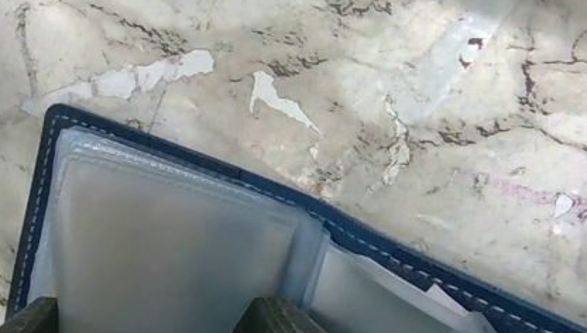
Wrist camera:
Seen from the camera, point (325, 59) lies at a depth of 144mm.
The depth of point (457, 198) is 137mm.
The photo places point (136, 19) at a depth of 158mm.
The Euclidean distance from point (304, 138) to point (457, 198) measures 36mm.
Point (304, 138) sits 147mm from the camera.
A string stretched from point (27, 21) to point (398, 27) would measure 103mm.
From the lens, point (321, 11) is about 143mm away.
